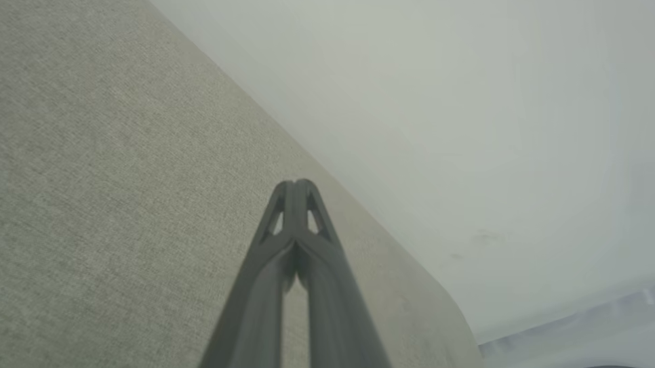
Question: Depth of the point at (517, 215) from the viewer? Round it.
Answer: 82 cm

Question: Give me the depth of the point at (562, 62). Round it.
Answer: 59 cm

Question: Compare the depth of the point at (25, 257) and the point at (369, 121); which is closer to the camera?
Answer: the point at (25, 257)

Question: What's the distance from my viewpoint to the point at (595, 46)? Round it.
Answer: 58 cm

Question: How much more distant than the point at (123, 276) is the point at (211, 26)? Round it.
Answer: 37 cm

